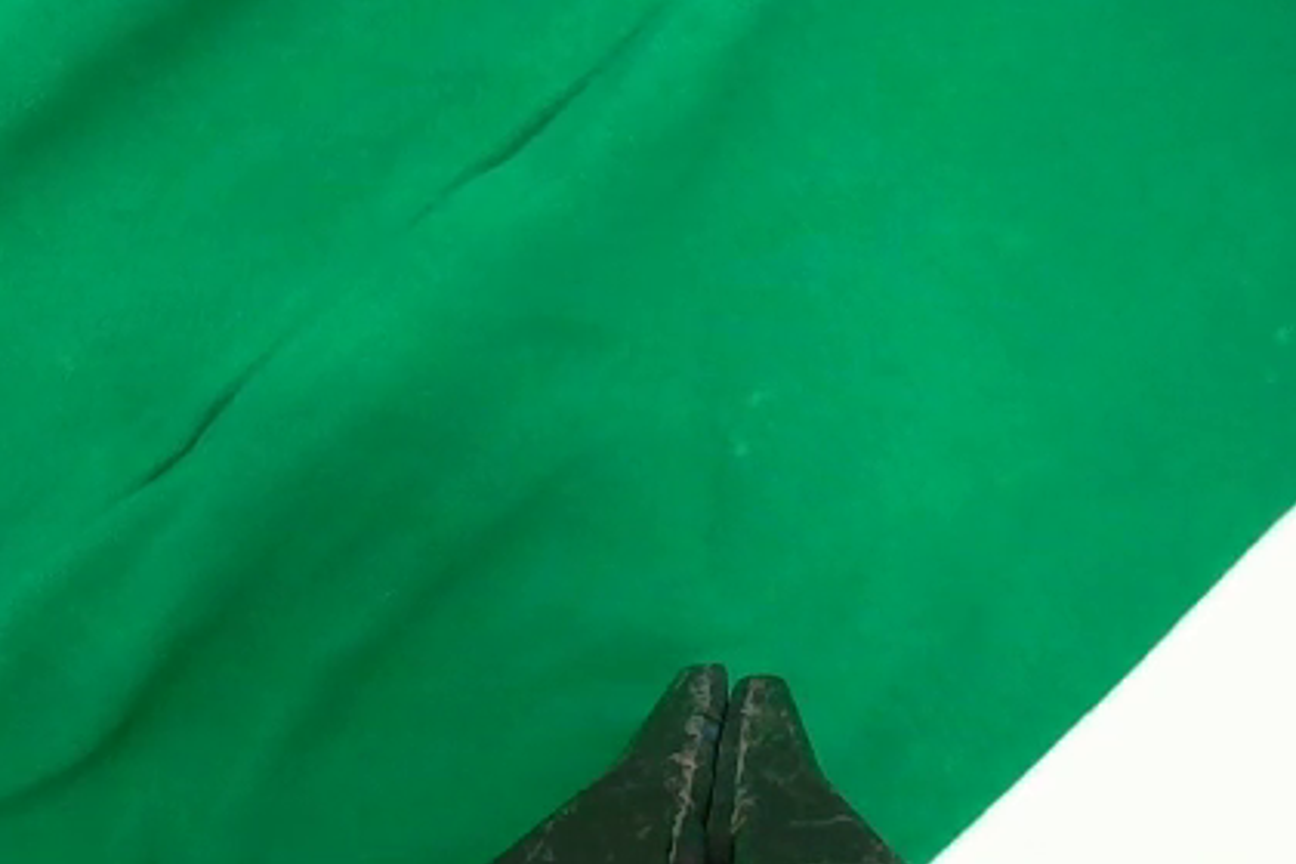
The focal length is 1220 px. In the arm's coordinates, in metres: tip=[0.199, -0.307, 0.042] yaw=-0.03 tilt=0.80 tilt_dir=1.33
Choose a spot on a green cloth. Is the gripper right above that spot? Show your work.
Green cloth: pixel (442, 279)
Going straight down, the gripper lands at: (703, 662)
Offset right in the image: about -0.035 m
Offset up in the image: about 0.054 m
Image right, in the arm's axes = (cos(yaw), sin(yaw)) = (cos(-0.03), sin(-0.03)) = (1.000, -0.030)
Image up, in the arm's axes = (-sin(yaw), cos(yaw)) = (0.030, 1.000)
Move = offset right * image right + offset up * image up = -0.035 * (1.000, -0.030) + 0.054 * (0.030, 1.000) = (-0.033, 0.055) m
New position = tip + move = (0.199, -0.307) + (-0.033, 0.055) = (0.166, -0.252) m
Distance to move = sqrt((-0.033)^2 + 0.055^2) = 0.064 m
Lined up (within 0.02 m)? 0.064 >= 0.02, so no
